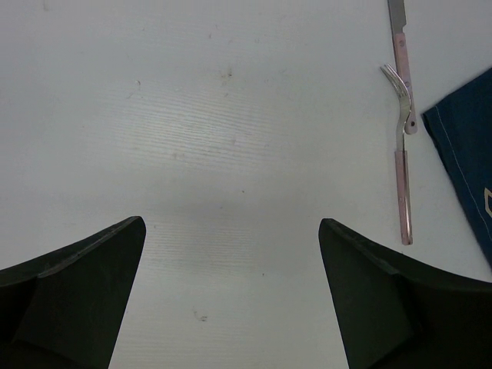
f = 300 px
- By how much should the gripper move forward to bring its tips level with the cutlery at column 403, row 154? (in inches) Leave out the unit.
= 7.0
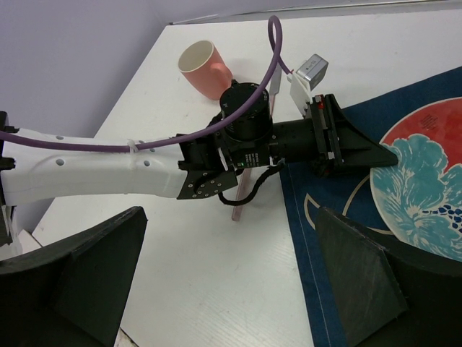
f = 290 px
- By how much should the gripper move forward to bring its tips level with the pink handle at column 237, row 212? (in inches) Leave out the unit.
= 6.8
